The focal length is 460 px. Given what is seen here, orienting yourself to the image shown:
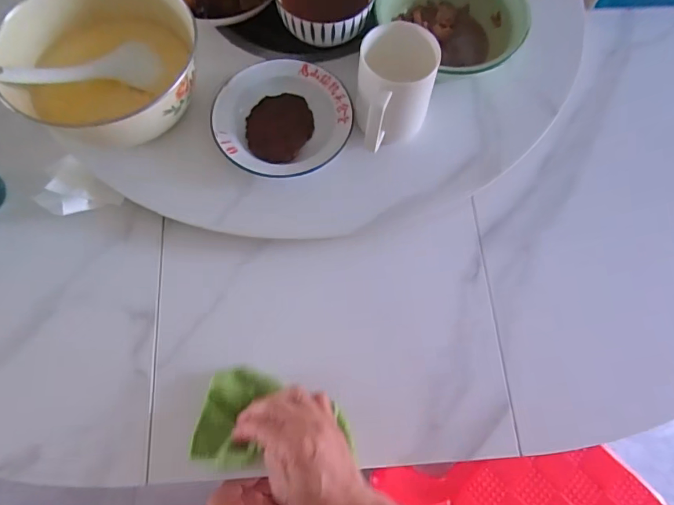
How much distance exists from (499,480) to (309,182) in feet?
1.909

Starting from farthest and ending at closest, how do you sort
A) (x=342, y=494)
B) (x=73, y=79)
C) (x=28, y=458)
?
(x=73, y=79) → (x=28, y=458) → (x=342, y=494)

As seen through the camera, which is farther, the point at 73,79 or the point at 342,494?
the point at 73,79

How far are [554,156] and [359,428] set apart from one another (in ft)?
1.294

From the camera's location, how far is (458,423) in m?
0.457

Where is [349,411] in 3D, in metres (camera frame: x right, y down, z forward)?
(0.013, 0.165, 0.471)

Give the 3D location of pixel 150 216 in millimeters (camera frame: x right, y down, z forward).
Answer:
(-211, -41, 518)

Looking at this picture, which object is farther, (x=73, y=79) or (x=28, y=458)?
(x=73, y=79)

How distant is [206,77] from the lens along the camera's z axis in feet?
1.847

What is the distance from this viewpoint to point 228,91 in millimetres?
522

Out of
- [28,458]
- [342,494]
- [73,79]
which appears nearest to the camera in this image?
[342,494]

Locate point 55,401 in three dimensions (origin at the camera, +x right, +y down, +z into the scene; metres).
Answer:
(-0.283, 0.149, 0.458)

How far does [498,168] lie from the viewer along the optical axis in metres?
0.514

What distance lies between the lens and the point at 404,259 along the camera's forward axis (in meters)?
0.499

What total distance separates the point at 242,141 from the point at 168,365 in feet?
0.835

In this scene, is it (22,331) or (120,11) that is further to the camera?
(120,11)

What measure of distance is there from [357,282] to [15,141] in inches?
17.58

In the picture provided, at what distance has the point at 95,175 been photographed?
1.691 feet

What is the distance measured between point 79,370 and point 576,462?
0.737 metres

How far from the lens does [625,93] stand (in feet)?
2.071

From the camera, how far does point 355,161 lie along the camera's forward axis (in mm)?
499

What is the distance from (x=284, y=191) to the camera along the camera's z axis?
1.654ft

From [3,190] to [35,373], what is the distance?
22.1 centimetres
